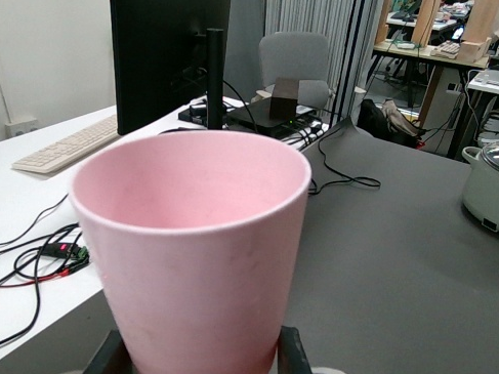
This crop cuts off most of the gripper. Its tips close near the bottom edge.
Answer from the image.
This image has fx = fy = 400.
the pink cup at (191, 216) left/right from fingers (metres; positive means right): -0.006
